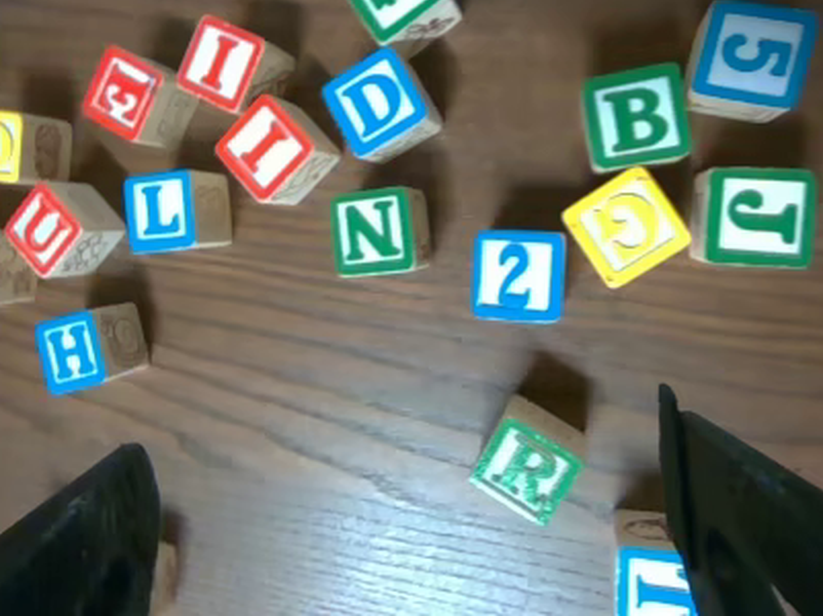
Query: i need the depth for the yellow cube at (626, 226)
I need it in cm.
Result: 21.5 centimetres
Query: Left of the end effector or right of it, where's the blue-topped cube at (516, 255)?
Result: right
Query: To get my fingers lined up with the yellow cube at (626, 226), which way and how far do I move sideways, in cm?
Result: 7.6 centimetres right
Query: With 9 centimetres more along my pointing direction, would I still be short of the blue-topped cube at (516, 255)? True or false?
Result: true
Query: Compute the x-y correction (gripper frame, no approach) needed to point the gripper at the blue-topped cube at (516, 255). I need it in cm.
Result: 4.2 centimetres right, 2.6 centimetres down
